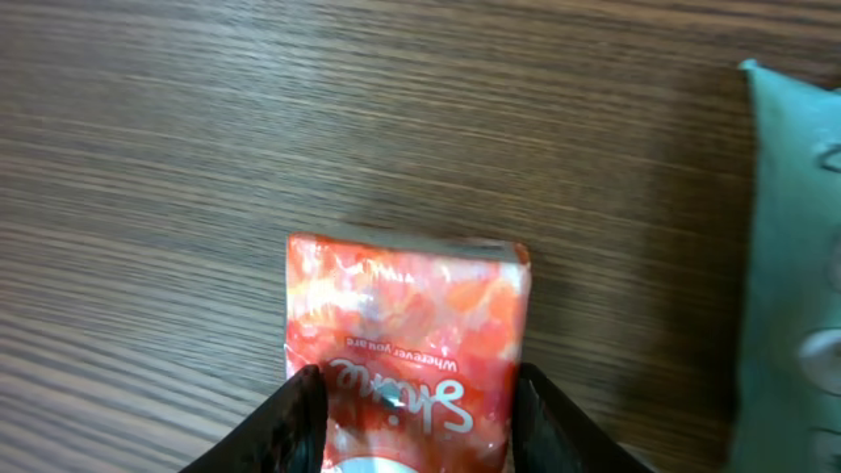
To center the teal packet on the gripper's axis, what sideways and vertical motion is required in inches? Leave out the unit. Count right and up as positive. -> [+2.9, +0.0]
